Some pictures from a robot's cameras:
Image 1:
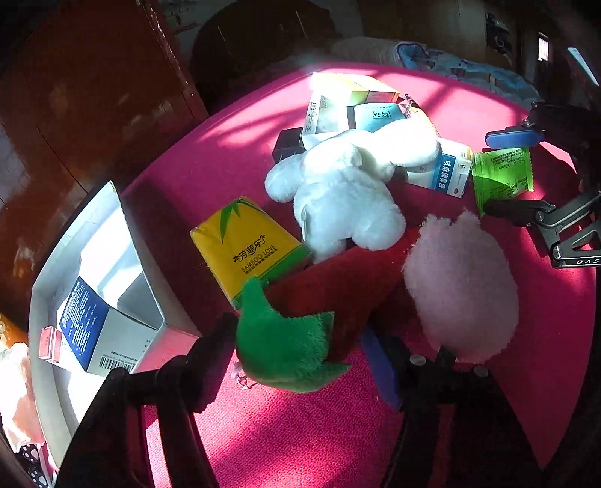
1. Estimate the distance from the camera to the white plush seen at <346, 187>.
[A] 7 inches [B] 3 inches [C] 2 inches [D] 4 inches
D
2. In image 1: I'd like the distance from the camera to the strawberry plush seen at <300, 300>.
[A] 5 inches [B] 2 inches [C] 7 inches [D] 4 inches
D
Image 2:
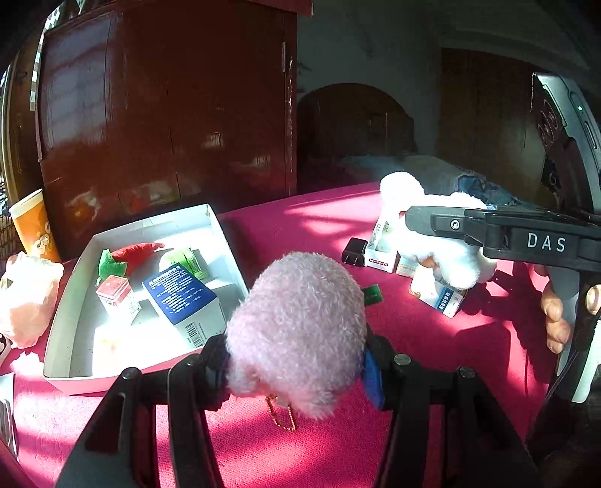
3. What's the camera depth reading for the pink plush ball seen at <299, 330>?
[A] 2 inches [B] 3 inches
B
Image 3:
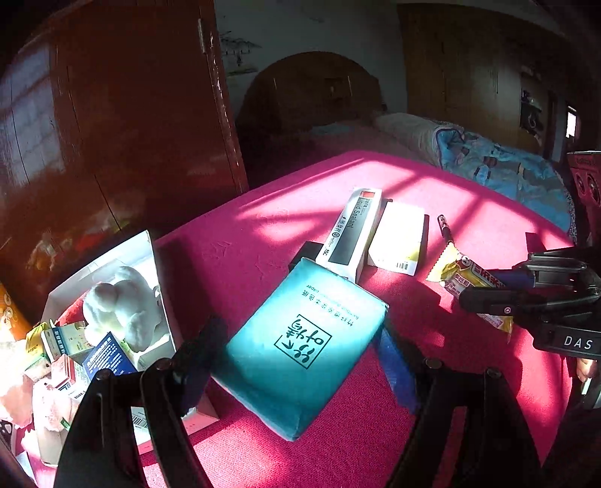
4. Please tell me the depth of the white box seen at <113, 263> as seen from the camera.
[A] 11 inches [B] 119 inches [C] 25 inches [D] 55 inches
A
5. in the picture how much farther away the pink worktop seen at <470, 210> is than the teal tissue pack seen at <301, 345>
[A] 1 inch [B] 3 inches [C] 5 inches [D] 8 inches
D
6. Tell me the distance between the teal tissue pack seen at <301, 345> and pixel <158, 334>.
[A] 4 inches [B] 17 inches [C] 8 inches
C
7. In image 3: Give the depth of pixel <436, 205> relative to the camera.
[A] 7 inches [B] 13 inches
B
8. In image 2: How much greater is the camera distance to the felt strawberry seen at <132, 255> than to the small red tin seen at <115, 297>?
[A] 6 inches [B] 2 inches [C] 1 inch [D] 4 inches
D
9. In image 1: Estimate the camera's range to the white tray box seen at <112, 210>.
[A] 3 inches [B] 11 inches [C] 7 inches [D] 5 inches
B
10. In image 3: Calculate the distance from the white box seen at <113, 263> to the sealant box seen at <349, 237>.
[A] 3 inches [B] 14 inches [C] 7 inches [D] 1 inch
B
